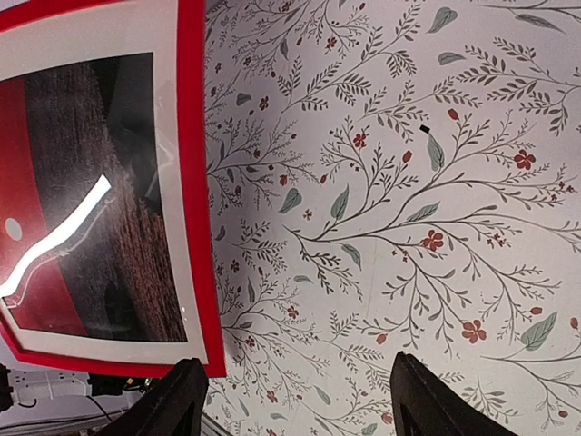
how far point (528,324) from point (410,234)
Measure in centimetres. My estimate is 11.4 cm.
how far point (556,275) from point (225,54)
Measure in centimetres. My estimate is 46.7 cm.
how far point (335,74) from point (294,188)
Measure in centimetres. My estimate is 12.1 cm.
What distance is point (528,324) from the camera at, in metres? Its depth is about 0.161 m.
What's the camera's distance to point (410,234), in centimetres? It's 22.7 cm away.
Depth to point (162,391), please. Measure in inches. About 2.7 in from the camera.
